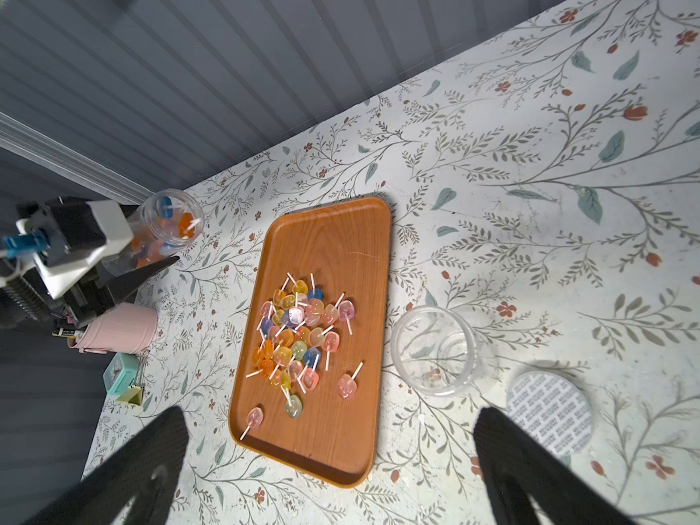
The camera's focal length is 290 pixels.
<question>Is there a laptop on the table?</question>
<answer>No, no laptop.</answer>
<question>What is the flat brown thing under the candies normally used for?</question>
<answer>It's a tray, used for carrying or holding items.</answer>
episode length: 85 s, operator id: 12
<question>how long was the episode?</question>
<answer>85 s</answer>
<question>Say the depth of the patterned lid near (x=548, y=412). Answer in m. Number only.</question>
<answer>0.233</answer>
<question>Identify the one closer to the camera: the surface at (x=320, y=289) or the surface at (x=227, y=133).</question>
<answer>surface at (x=320, y=289)</answer>
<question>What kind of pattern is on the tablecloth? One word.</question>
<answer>Floral</answer>
